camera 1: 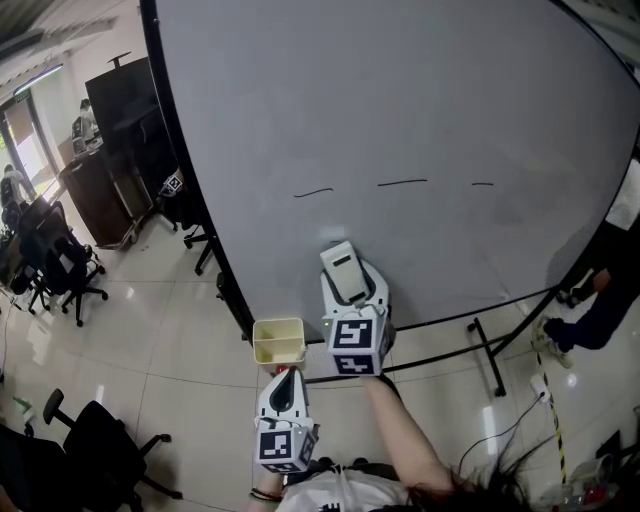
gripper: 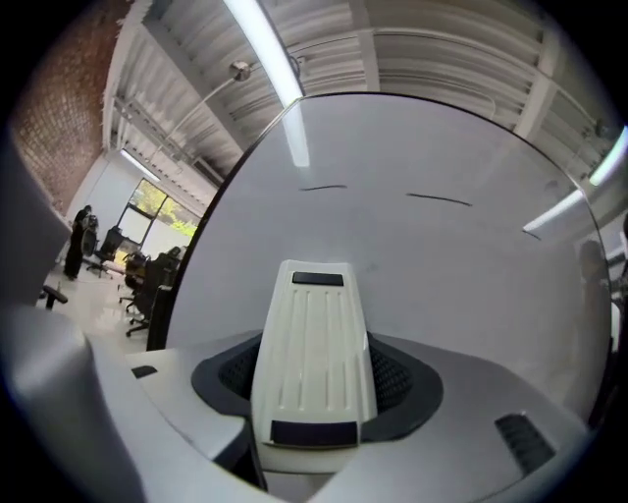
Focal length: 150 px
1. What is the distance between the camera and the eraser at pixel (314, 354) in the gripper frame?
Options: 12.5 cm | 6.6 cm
6.6 cm
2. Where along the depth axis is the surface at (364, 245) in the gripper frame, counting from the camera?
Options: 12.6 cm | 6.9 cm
12.6 cm
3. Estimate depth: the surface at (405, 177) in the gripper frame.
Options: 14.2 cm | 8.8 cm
14.2 cm
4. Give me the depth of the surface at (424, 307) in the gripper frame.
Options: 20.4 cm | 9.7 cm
9.7 cm
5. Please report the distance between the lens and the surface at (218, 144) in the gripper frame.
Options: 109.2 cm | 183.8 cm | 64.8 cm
183.8 cm
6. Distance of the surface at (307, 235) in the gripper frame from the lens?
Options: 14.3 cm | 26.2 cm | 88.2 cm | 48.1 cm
14.3 cm
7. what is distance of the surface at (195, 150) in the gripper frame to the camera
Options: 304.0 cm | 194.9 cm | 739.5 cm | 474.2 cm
194.9 cm
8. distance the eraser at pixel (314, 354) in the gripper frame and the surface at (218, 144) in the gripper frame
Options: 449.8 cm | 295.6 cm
295.6 cm
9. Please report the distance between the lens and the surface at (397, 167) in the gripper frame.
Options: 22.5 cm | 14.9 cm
14.9 cm
